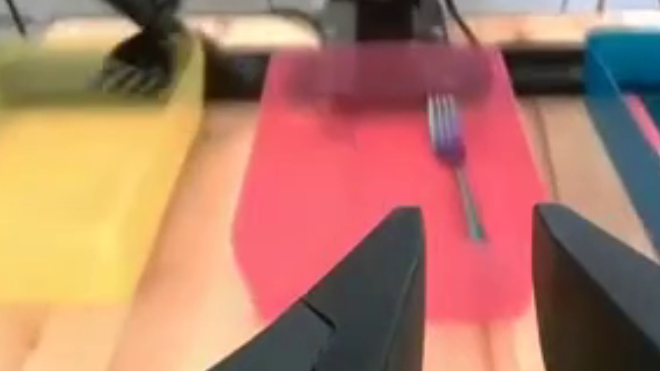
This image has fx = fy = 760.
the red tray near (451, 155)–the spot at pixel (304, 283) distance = 7.9 inches.
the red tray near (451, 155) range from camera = 23.2 inches.
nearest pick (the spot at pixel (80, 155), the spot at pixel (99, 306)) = The spot at pixel (99, 306).
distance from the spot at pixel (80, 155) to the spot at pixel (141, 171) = 5.8 inches.
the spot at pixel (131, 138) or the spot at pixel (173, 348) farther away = The spot at pixel (131, 138).
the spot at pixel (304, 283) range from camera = 17.4 inches.
